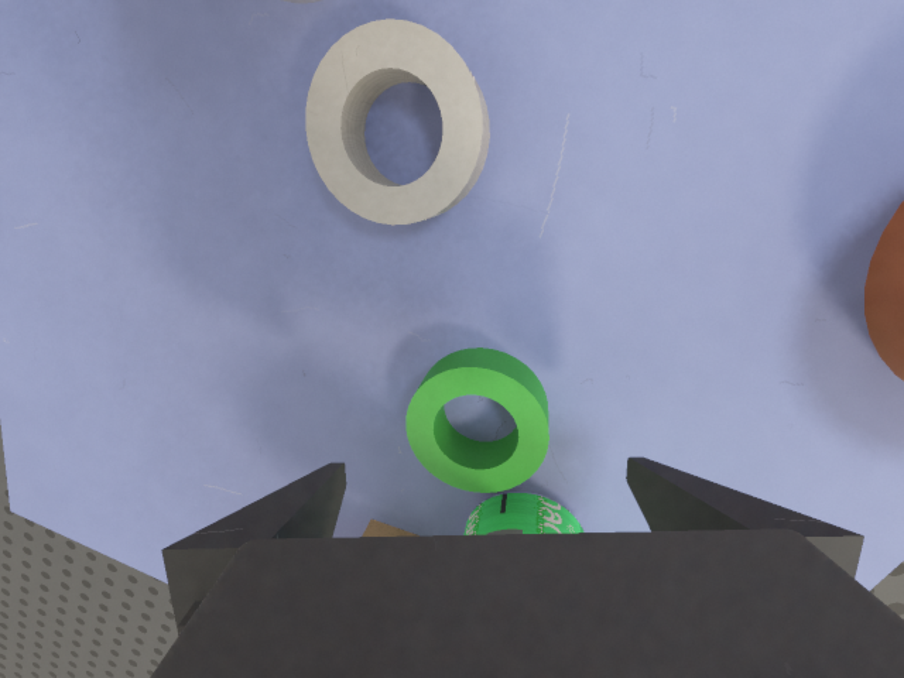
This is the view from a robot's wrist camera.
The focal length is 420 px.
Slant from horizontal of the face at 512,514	90°
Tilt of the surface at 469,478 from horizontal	0°
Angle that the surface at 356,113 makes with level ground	90°
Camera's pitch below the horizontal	67°
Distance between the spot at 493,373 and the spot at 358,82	100 millimeters
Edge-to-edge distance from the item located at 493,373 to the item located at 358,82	51 millimeters
